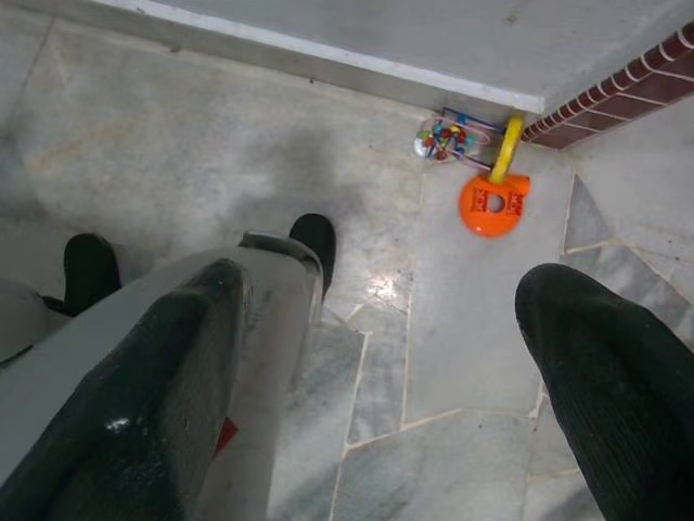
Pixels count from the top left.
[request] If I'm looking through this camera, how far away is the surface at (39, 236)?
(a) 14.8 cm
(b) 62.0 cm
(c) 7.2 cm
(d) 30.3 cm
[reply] (b)
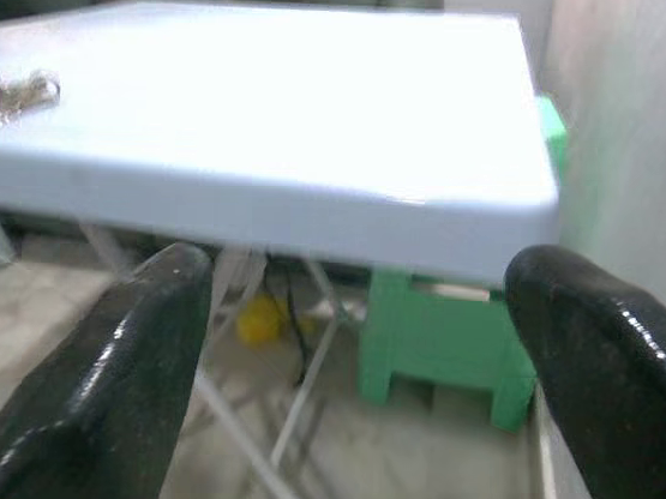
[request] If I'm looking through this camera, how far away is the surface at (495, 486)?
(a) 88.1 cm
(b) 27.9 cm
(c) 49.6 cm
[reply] (a)
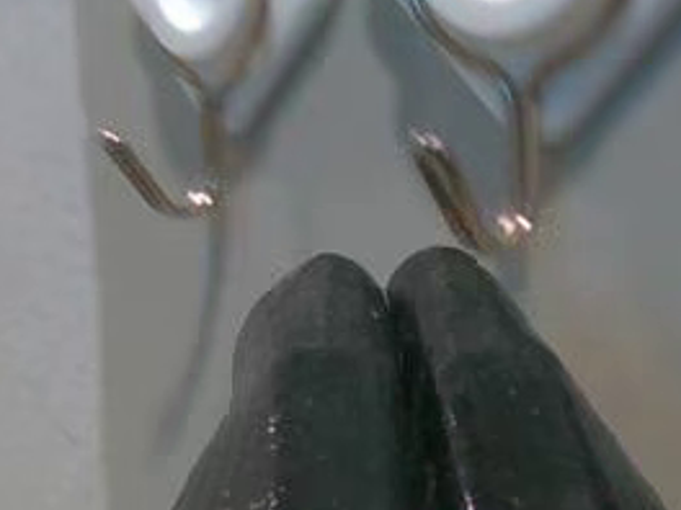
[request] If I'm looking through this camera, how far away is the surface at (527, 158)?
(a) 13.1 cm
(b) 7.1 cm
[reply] (a)
